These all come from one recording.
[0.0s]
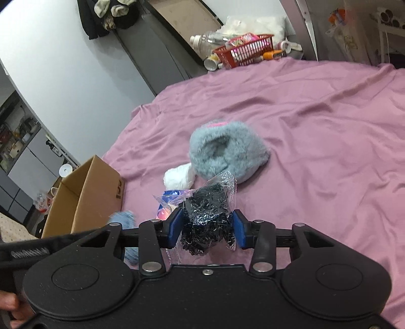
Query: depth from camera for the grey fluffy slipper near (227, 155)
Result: ~0.216 metres
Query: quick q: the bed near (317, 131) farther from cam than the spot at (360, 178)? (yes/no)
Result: Yes
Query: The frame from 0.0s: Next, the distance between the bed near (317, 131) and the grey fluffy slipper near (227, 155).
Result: ~0.136 metres
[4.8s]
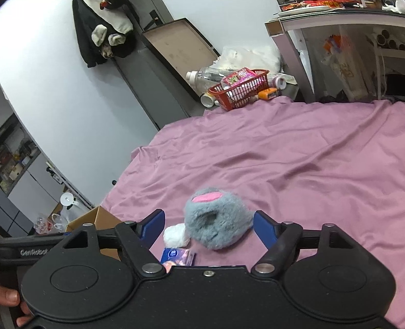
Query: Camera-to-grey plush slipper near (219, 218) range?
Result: ~0.243 metres
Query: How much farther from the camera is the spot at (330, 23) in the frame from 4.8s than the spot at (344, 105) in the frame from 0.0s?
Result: 0.039 metres
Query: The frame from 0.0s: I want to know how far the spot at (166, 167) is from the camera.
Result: ~0.348 metres
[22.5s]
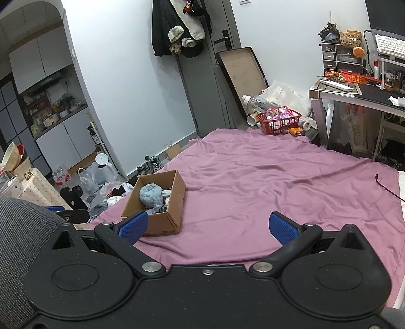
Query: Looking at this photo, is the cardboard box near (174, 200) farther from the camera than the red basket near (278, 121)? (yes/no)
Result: No
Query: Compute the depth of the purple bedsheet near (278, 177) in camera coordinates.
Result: ~0.587 metres
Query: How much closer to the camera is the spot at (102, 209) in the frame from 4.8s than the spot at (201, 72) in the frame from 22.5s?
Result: 1.196 metres
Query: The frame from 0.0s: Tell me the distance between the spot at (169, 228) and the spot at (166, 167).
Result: ~0.256 metres
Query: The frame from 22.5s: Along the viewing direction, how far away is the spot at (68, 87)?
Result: ~2.180 metres
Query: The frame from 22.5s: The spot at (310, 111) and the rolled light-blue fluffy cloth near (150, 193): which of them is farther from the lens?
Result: The spot at (310, 111)
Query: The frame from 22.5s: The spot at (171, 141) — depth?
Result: ~1.930 metres
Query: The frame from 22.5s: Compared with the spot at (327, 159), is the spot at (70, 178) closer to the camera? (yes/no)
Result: No
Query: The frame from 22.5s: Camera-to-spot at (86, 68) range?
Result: ~1.130 metres
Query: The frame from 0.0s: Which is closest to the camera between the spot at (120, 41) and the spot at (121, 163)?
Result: The spot at (121, 163)
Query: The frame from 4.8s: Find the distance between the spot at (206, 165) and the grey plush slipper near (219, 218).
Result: ~0.214 metres
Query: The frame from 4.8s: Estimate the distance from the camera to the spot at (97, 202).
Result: ~1.397 metres
